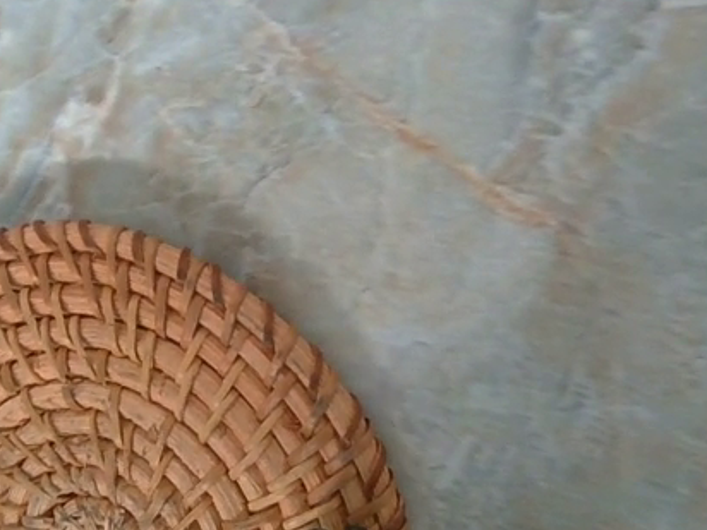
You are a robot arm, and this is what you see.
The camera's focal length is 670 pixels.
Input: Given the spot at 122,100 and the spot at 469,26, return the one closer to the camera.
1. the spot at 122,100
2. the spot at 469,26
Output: 2
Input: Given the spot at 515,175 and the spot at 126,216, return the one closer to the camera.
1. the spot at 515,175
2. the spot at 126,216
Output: 1
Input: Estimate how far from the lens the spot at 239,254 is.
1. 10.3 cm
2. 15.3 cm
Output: 1
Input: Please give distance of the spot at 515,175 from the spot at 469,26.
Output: 2.0 cm.
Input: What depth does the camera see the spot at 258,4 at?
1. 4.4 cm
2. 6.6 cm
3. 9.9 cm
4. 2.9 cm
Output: 3
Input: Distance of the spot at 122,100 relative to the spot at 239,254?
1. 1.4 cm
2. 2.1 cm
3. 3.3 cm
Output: 3
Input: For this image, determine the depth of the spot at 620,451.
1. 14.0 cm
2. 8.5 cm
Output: 2
